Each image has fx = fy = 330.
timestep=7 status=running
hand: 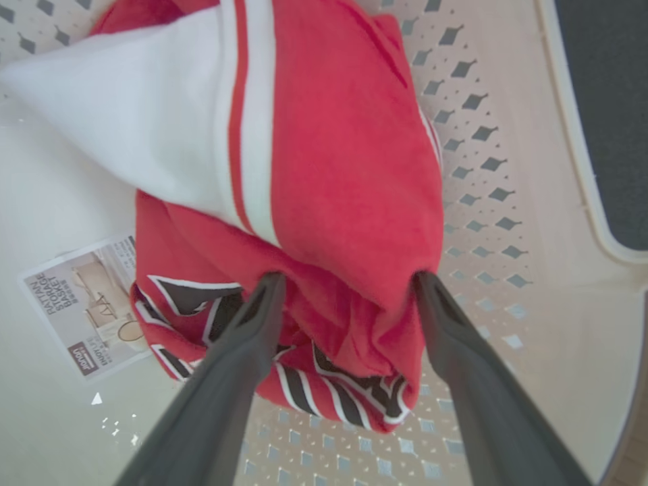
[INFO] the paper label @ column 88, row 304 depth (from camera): 21.8 cm
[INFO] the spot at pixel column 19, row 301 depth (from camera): 20.5 cm
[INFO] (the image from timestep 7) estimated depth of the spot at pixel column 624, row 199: 21.4 cm
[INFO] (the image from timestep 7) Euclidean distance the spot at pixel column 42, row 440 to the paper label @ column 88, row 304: 8.2 cm
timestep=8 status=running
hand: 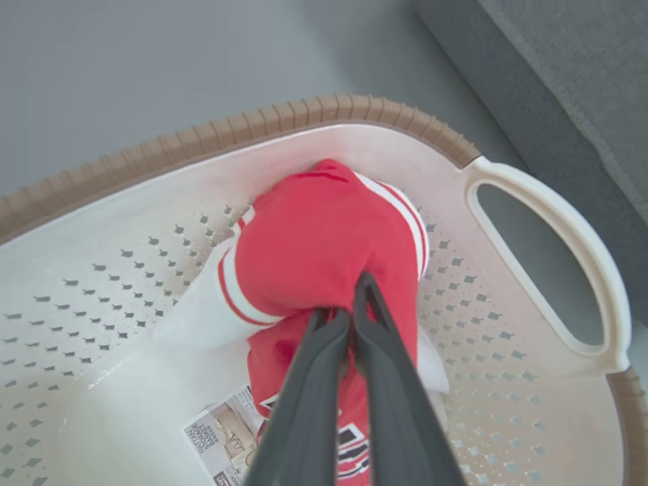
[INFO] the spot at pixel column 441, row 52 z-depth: 33.1 cm
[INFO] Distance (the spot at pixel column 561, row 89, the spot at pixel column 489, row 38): 7.3 cm
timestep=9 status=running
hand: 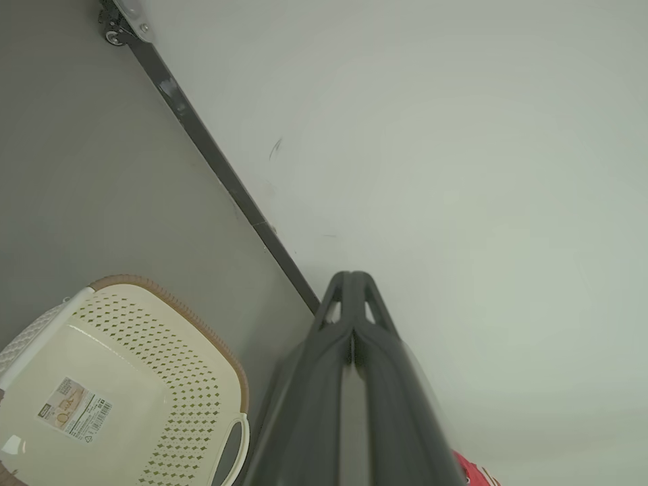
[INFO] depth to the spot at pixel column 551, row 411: 113.2 cm
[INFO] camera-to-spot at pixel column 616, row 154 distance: 64.3 cm
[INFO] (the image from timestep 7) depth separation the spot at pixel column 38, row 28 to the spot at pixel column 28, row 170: 4.9 cm
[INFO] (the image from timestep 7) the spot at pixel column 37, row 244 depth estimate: 20.9 cm
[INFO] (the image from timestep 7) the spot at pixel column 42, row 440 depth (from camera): 19.6 cm
